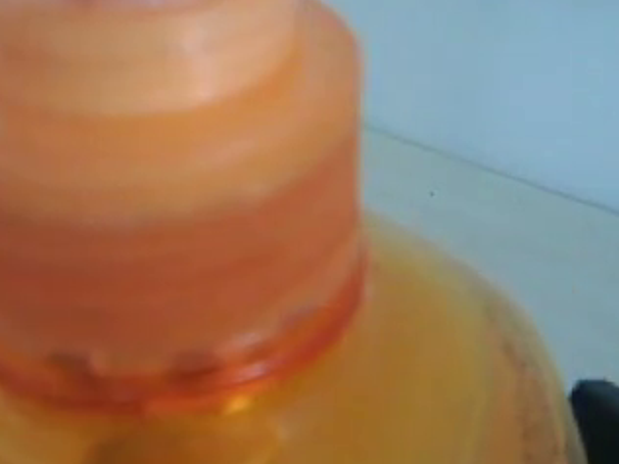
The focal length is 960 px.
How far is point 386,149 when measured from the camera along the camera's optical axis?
571 mm

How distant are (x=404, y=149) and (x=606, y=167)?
11.4 centimetres

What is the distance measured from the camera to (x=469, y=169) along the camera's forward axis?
553 millimetres

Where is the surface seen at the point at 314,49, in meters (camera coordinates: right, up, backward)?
(0.003, 0.108, -0.573)

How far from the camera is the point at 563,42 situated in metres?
0.493

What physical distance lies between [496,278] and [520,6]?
0.141 meters

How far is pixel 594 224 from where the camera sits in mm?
508

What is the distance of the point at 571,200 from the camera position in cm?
52.6

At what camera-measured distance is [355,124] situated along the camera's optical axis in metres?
0.560

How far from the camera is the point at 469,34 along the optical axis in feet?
1.713

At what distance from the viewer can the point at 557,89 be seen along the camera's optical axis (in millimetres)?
507

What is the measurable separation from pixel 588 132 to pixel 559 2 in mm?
69

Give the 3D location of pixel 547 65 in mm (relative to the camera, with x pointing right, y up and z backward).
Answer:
(121, 85, -504)

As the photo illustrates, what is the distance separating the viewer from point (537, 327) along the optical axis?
0.434m

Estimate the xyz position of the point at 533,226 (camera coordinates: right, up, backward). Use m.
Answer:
(0.113, 0.003, -0.505)
